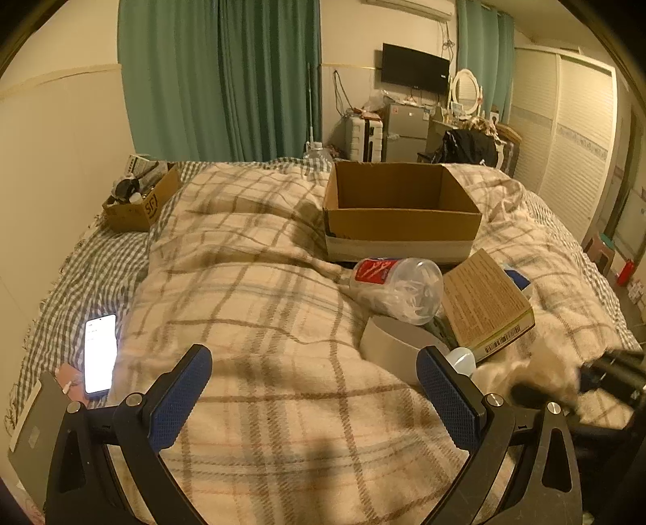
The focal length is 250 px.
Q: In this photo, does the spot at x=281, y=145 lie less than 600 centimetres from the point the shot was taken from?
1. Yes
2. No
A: 1
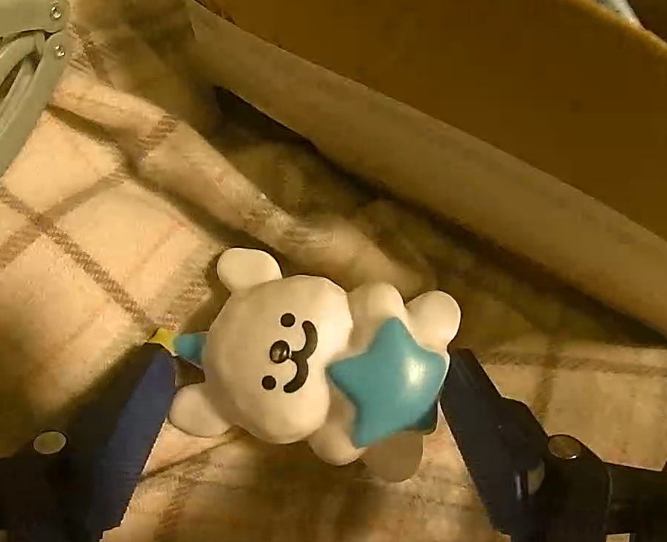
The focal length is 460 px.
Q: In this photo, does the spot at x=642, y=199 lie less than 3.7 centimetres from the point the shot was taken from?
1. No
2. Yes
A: 1
